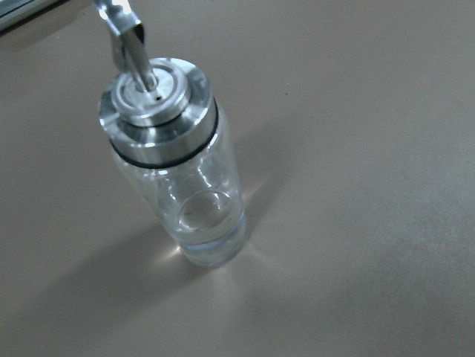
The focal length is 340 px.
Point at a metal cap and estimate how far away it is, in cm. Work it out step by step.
Location: (157, 128)
Edge pixels: (109, 137), (210, 90)
Span in pixels = √((210 − 109)² + (137 − 90)²) = 111 px
Actual span ≈ 4.9 cm
Distance = focal length × actual span ÷ span in pixels = 340 × 4.9 ÷ 111 = 15.0 cm
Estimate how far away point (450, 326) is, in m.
0.244
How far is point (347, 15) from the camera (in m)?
0.401
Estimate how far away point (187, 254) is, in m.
0.266
